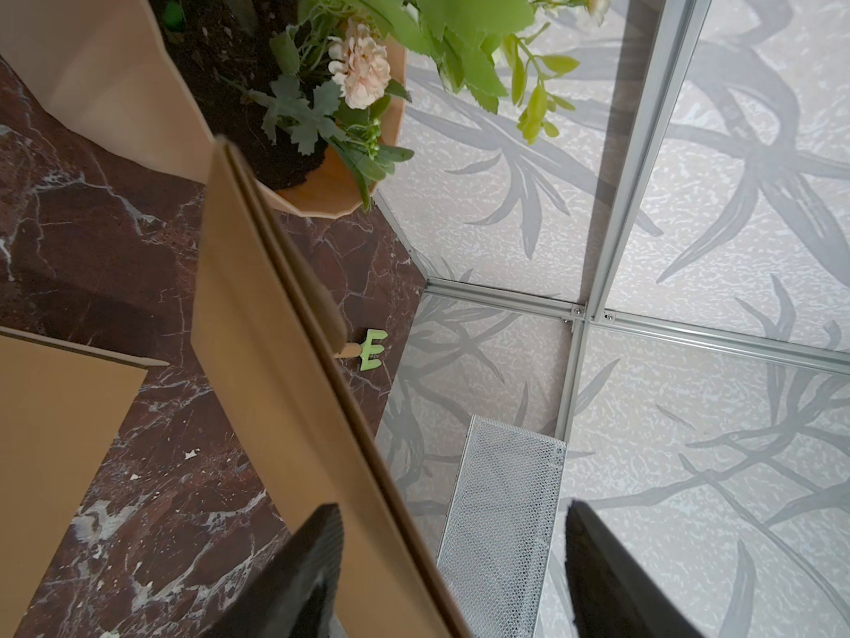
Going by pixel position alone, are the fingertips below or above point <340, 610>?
In the image, the fingertips are above point <340, 610>.

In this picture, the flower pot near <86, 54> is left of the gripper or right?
Pretty sure it's left.

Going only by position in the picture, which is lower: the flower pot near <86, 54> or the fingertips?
The fingertips are lower in the picture.

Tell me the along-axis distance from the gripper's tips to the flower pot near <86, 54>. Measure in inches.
Around 5.1 inches forward.

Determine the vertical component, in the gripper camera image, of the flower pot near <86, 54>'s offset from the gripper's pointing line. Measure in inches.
Nudge it 4.5 inches up.

